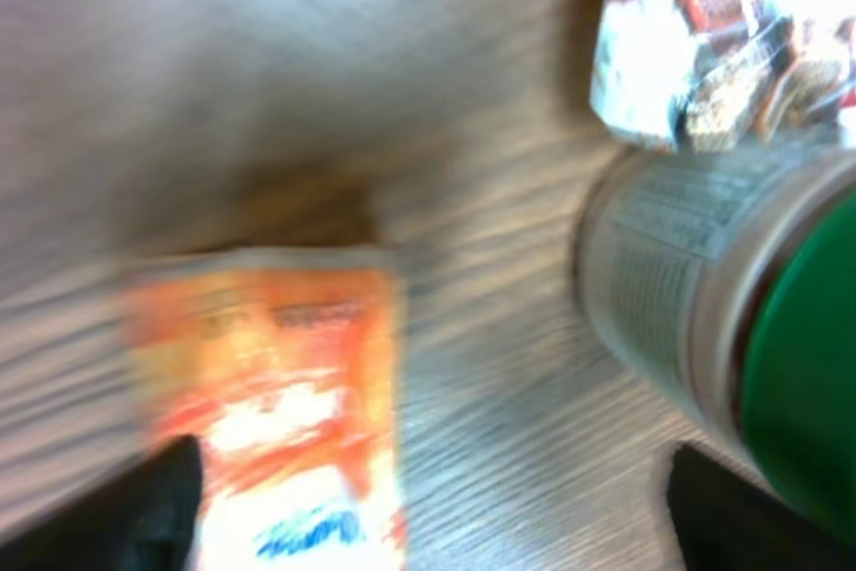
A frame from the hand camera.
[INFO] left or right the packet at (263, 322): Left.
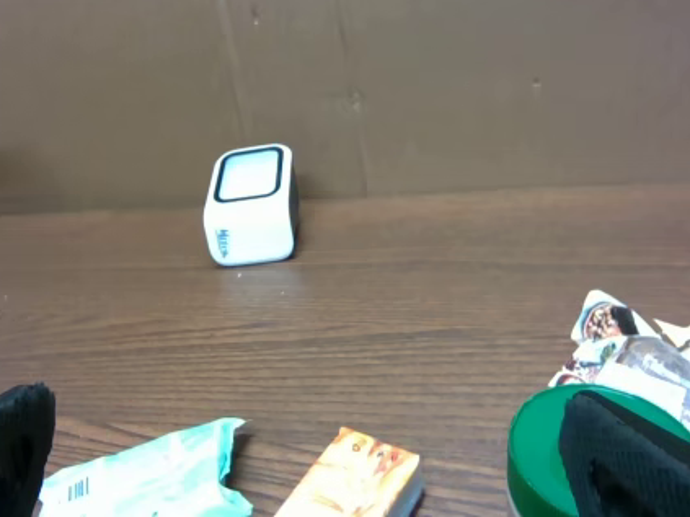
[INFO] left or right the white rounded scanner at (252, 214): Left.
